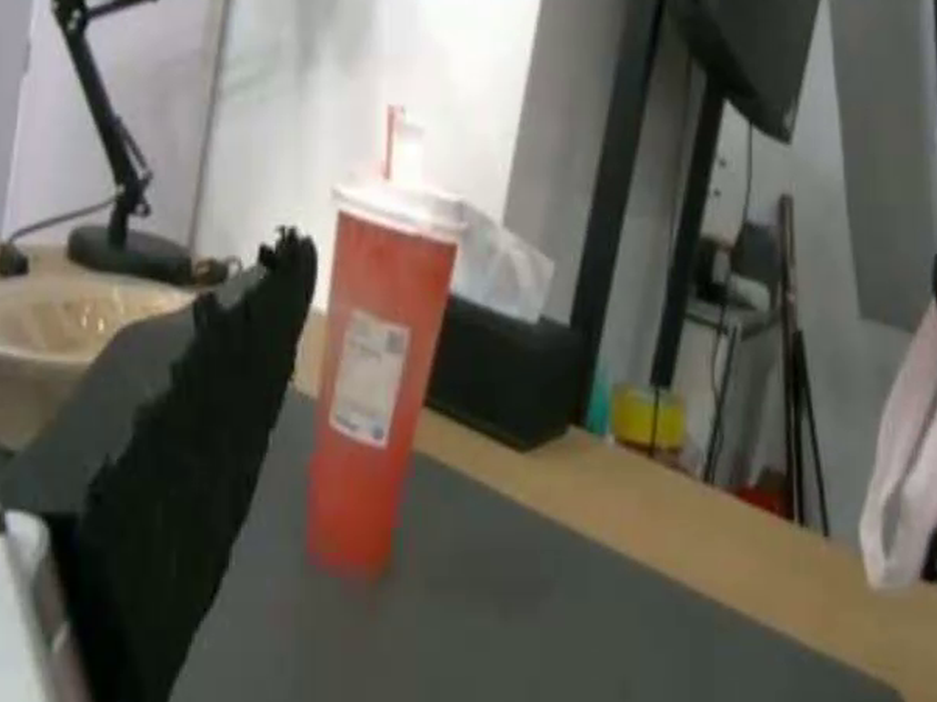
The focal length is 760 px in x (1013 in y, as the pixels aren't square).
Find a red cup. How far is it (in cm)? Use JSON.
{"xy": [396, 232], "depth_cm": 45.5}
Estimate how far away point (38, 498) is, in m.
0.073
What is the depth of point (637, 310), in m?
1.455
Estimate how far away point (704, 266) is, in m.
2.151
